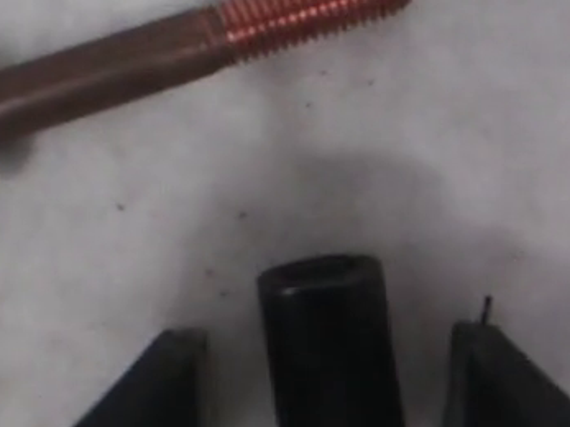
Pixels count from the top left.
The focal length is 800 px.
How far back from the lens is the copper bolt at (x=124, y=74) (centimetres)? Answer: Depth: 11.4cm.
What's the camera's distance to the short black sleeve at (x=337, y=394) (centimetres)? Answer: 11.3cm, roughly.
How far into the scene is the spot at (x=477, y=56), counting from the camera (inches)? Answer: About 4.9in.
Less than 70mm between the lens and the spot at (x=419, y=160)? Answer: nope
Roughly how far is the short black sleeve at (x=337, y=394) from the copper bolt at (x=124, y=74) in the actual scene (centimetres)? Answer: That's roughly 5.4cm.
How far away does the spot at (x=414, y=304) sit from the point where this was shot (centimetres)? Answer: Roughly 12.7cm.
